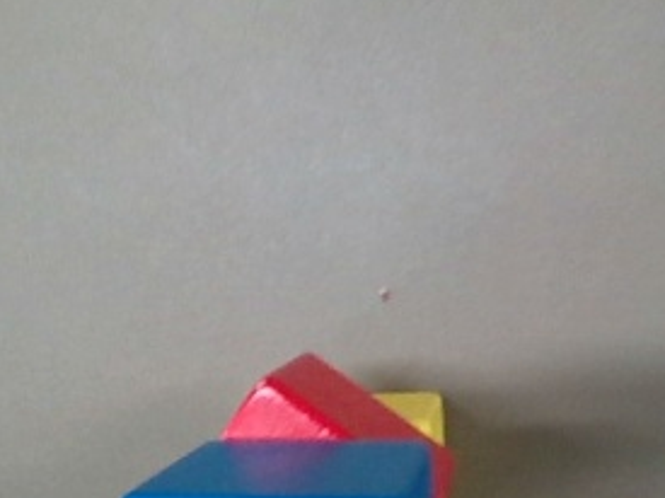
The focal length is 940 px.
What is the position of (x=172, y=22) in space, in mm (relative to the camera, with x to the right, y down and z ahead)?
(-52, -74, 309)

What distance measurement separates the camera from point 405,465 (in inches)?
6.09

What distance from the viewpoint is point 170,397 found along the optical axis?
30.9cm

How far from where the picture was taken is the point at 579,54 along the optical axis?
0.937ft

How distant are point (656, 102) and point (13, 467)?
241mm

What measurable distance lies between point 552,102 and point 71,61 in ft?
0.519

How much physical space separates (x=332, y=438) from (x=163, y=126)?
159mm

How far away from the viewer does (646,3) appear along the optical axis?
0.282 m

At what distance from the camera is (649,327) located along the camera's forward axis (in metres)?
0.282

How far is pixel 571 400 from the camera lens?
0.940ft

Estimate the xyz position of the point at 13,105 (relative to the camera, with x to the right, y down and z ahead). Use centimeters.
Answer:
(-10.7, -4.8, 31.8)

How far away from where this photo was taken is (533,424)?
28.9cm

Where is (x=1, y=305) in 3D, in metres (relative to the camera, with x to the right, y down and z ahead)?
(-0.112, 0.019, 0.320)

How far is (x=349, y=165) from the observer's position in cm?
29.9

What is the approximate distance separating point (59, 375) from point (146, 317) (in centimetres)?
3.6

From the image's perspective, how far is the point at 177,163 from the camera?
30.9 cm

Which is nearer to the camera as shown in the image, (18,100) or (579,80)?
(579,80)

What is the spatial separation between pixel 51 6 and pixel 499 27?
0.148m

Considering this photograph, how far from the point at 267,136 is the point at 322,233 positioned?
0.036 m

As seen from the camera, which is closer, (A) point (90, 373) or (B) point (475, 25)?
(B) point (475, 25)

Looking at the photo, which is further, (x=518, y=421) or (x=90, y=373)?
(x=90, y=373)
